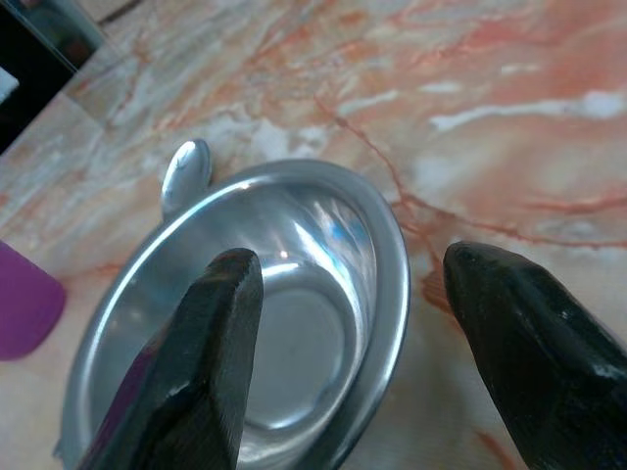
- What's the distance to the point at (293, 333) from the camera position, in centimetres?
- About 14.3 centimetres
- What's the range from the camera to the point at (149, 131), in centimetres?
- About 35.7 centimetres
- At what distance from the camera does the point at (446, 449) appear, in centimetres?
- About 10.0 centimetres
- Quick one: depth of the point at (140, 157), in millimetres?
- About 329 millimetres
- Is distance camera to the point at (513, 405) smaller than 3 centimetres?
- No
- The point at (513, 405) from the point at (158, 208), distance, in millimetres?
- About 235 millimetres
